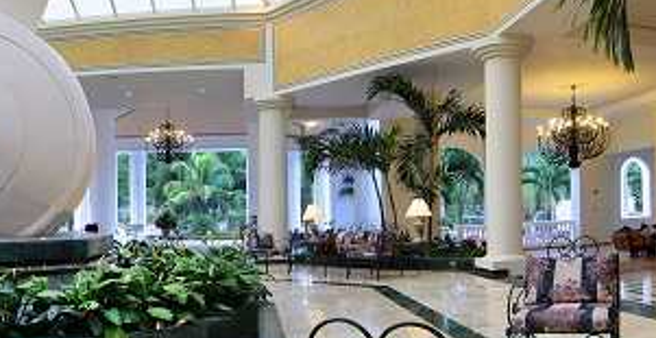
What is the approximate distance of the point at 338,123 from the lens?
86.5 ft

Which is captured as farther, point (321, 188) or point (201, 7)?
point (321, 188)

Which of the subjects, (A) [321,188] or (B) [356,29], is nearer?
(B) [356,29]

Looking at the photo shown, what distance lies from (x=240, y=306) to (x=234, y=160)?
3389 cm

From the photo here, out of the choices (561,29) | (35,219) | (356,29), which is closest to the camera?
(35,219)

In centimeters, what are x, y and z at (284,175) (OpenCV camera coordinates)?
(-94, 11, 1835)

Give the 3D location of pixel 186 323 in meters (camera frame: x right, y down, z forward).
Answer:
(-1.06, 1.14, 6.58)

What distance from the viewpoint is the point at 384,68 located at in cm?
1532

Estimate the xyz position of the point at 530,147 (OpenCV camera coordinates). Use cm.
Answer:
(796, -95, 3604)

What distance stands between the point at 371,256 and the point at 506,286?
10.9 ft

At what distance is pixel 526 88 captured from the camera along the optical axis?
68.9ft

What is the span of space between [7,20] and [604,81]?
15111 mm

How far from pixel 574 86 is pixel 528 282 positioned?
1472 cm

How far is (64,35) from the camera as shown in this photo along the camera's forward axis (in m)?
18.1

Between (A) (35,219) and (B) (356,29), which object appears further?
(B) (356,29)

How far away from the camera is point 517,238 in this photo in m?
13.6

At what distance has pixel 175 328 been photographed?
648 cm

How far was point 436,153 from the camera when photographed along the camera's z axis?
53.6 ft

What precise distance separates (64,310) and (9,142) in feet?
8.50

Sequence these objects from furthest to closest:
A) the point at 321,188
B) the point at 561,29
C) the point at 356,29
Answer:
1. the point at 321,188
2. the point at 356,29
3. the point at 561,29

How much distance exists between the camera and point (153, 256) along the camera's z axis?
354 inches

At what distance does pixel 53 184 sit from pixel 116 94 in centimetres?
1225

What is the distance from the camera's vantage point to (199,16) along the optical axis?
17.7 metres
